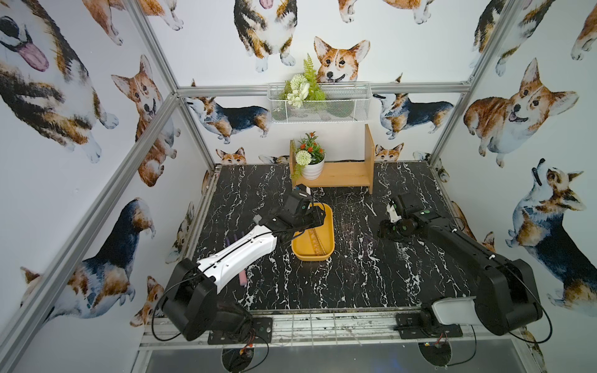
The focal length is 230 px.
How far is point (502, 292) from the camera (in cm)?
42.6
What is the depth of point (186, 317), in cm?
41.9
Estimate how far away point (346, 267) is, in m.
0.886
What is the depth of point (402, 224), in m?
0.717
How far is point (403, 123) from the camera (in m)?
1.112
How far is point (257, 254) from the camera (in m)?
0.539
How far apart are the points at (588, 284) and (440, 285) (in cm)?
36.9
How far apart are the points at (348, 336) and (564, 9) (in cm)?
115.8
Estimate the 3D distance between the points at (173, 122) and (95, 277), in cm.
59.6
